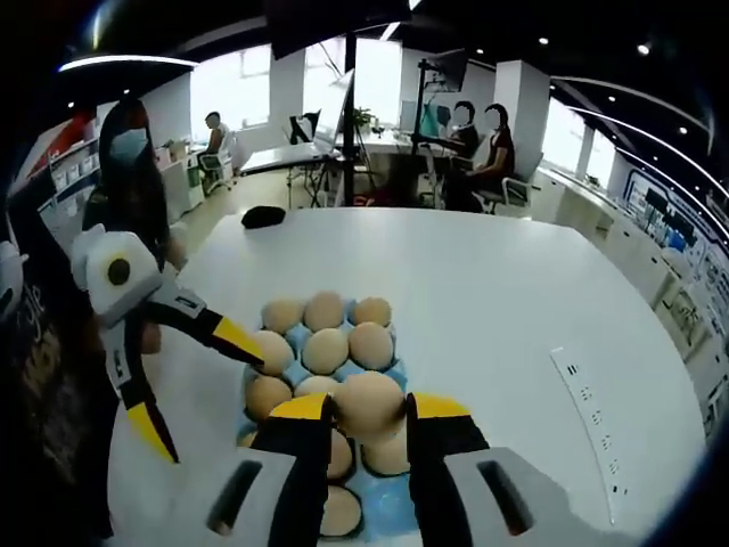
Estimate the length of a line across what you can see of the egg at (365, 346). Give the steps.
True size ≈ 3.9 cm
Endpoints: (350, 346), (393, 346)
Apparent size = 393 − 350 = 43 px
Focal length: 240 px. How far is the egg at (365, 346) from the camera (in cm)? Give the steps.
Depth = focal length × true size / apparent size = 240 × 3.9 / 43 = 21.8 cm
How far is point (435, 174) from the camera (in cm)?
197.5
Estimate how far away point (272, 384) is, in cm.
16.5
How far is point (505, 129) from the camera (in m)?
1.49
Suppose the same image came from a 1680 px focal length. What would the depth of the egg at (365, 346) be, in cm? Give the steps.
Depth = focal length × true size / apparent size = 1680 × 3.9 / 43 = 152.4 cm
